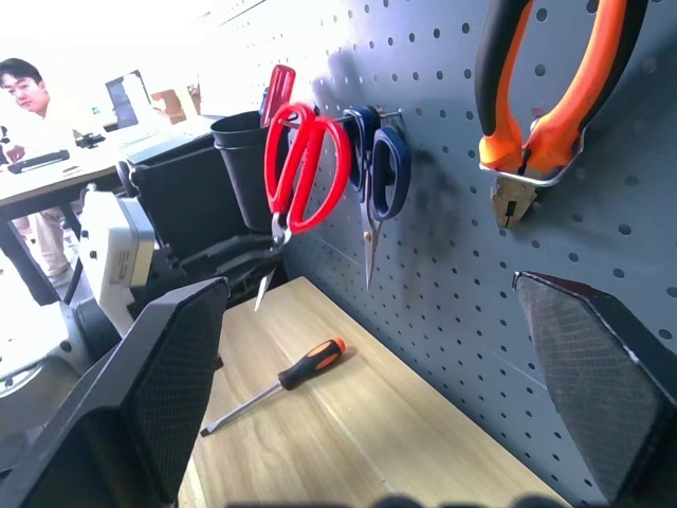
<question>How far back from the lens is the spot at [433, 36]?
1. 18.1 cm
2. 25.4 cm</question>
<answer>2</answer>
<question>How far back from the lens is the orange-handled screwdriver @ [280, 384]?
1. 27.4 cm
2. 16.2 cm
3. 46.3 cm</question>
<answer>3</answer>
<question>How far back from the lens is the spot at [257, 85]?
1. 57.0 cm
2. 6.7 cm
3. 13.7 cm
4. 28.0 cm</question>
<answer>1</answer>
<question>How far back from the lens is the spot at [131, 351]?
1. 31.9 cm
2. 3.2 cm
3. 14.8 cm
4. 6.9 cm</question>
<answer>4</answer>
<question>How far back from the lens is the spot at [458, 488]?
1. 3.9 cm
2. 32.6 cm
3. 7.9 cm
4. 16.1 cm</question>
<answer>2</answer>
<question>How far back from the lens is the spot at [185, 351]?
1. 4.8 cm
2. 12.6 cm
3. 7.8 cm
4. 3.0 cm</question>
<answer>3</answer>
